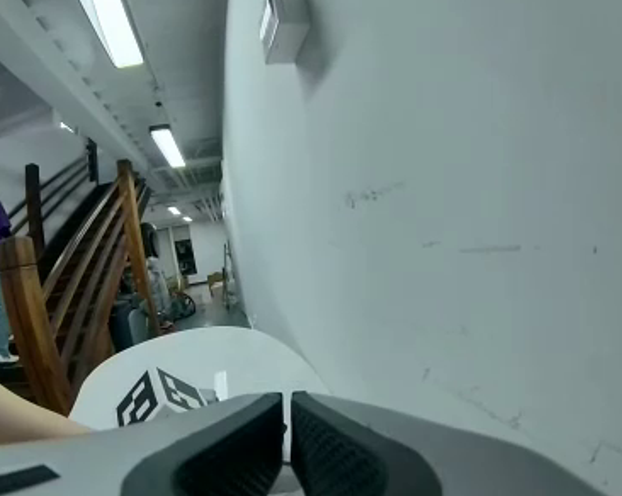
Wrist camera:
Checking: how far is the wooden staircase at <70, 281> from my camera right now? (Unit: centimeters) 134.2
Is it the spot at pixel <417, 303> or the spot at pixel <169, 303> that's farther from the camera? spot at pixel <169, 303>
Compare the depth of the spot at pixel <383, 60> and the spot at pixel <379, 326>; which is closer to the camera? spot at pixel <383, 60>
What's the spatial distance between the wooden staircase at <70, 281> and the spot at pixel <417, 303>? (Unit: centimeters) 210.6
The spot at pixel <306, 155> nearer to the lens than the spot at pixel <216, 211>? (Y/N) Y
Work out how far the spot at pixel <401, 58> is from the spot at pixel <379, 326>. (Unit: centimeters) 23.3
Depth to the spot at pixel <401, 58>, please. (Unit: centimeters) 16.0
Using depth, how far is the spot at pixel <169, 303> from the spot at pixel <383, 60>? (Unit: centimeters) 413.0
